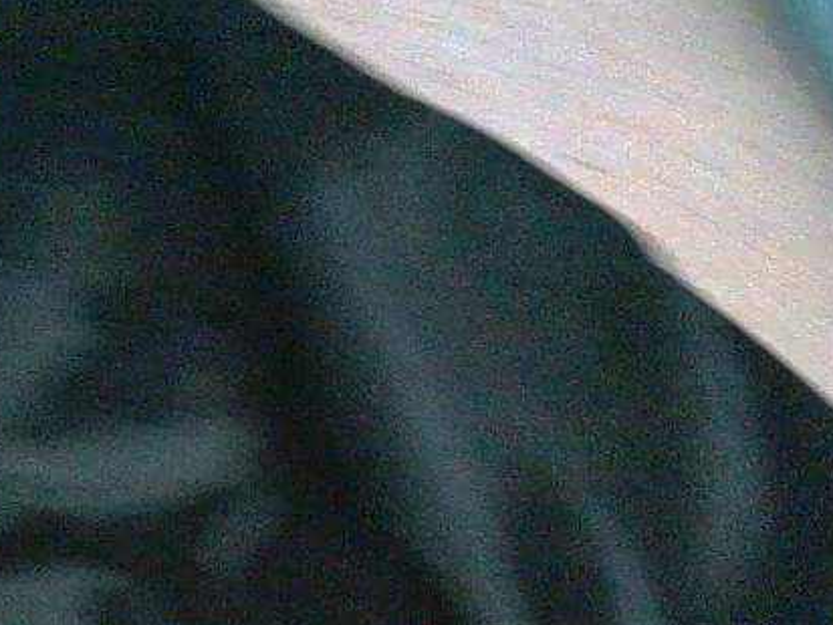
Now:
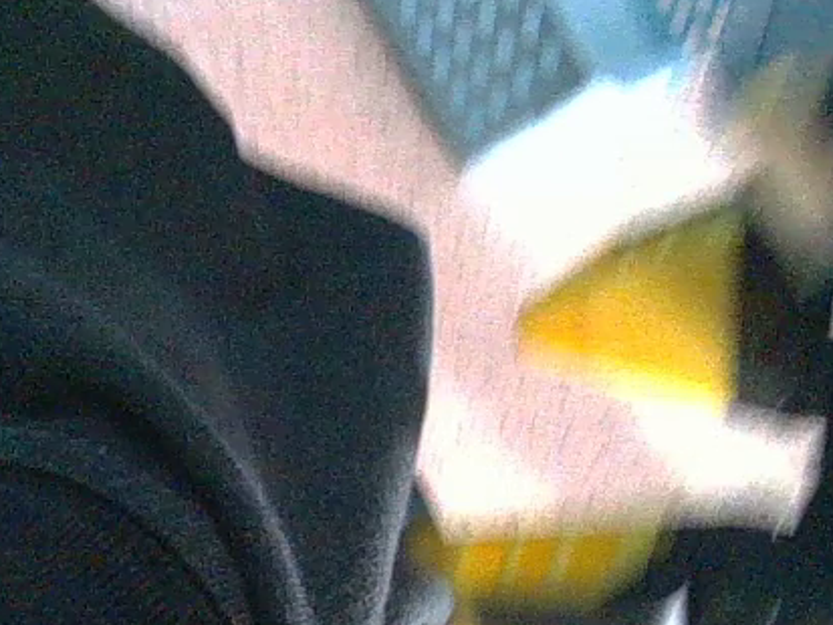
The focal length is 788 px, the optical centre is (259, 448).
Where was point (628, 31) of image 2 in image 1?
out of view
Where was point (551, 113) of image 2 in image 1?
out of view
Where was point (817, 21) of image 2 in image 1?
out of view
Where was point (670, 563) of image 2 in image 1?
moved
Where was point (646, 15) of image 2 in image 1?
out of view
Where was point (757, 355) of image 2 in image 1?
out of view
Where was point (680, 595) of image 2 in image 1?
out of view
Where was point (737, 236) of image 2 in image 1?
out of view
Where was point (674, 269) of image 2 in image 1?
out of view
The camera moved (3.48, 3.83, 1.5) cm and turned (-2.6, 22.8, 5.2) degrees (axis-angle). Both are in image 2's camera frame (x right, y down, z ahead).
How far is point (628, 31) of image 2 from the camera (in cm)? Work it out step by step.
Match in image 1: out of view, so can't triangulate
Depth by eye ≈ 44.3 cm
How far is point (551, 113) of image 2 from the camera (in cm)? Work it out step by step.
Match in image 1: out of view, so can't triangulate
Depth by eye ≈ 31.5 cm
